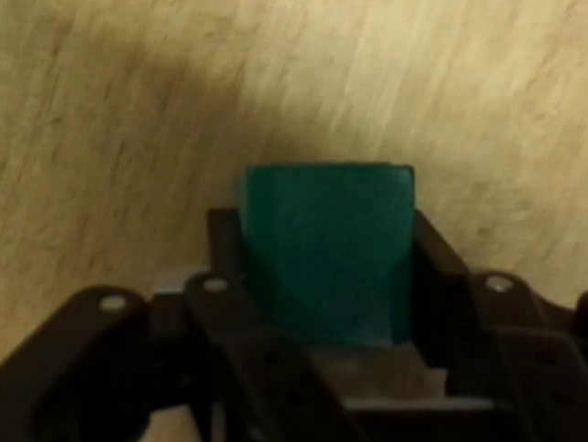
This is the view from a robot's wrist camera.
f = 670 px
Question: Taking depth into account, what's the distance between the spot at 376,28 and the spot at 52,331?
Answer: The distance is about 0.124 meters.

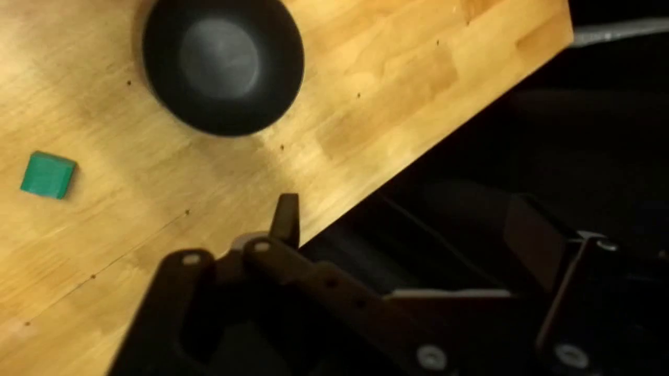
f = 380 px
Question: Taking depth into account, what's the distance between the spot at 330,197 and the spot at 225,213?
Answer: The distance is about 0.152 meters.

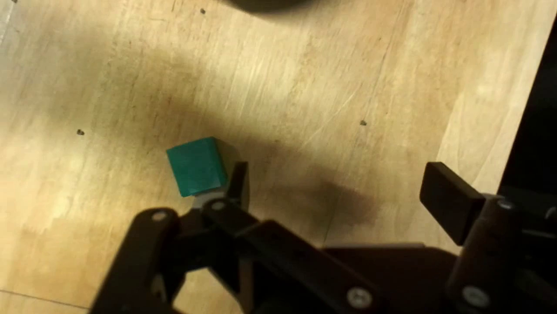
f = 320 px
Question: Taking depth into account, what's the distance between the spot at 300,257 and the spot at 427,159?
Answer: The distance is about 0.253 meters.

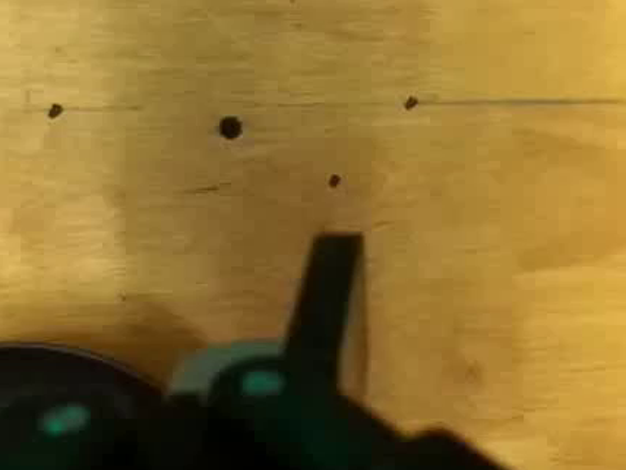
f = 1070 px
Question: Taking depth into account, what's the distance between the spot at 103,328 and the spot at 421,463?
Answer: The distance is about 0.378 meters.

